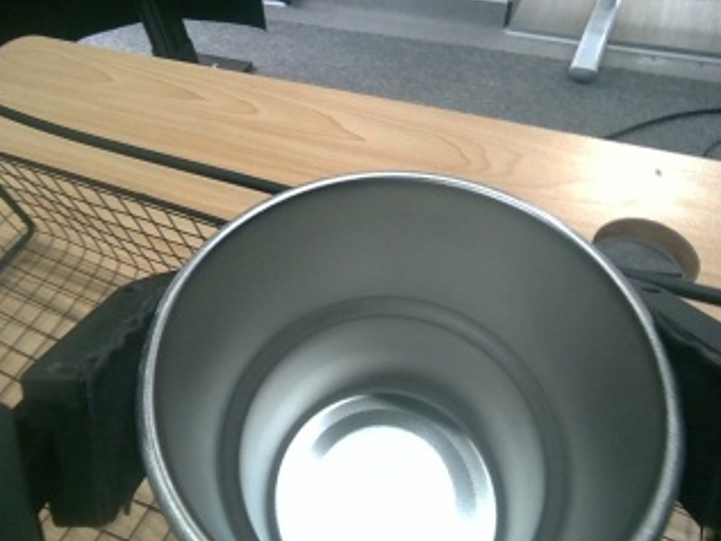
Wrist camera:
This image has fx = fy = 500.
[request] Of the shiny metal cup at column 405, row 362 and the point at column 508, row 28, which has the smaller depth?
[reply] the shiny metal cup at column 405, row 362
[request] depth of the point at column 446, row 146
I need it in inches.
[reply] 12.6 inches
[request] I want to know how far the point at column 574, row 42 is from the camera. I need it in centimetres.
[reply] 151.4 centimetres
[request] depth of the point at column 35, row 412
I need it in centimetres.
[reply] 6.0 centimetres
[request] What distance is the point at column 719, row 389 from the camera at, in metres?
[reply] 0.066 metres
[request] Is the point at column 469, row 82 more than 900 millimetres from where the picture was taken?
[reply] yes
